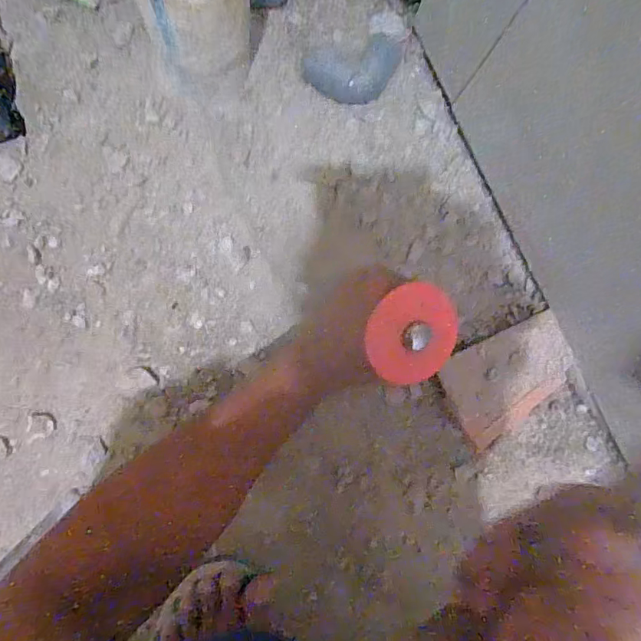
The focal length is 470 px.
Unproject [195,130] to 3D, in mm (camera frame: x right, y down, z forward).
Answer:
(-131, -200, 490)

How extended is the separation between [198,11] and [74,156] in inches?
8.17

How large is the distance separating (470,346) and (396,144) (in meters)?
0.232

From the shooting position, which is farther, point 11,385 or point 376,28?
point 376,28

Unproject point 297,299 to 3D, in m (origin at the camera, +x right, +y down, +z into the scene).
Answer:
(-0.024, -0.022, 0.492)

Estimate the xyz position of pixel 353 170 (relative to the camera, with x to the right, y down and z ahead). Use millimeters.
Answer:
(35, -160, 496)

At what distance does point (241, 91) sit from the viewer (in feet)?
1.640

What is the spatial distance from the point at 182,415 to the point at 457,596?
322 mm

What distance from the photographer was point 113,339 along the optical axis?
0.459 meters

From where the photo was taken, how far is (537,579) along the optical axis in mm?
472

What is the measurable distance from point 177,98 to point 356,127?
19.1 centimetres

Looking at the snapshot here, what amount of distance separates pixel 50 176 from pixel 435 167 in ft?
1.318

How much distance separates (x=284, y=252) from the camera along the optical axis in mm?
495

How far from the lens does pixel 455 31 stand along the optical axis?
1.472 ft

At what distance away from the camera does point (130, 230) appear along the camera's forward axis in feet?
1.556

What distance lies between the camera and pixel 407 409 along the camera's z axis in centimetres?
48.1

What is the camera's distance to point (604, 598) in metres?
0.474

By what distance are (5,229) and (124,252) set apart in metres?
0.115

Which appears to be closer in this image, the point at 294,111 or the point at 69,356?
the point at 69,356

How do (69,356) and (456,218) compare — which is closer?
(69,356)

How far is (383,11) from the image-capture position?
51.9 centimetres
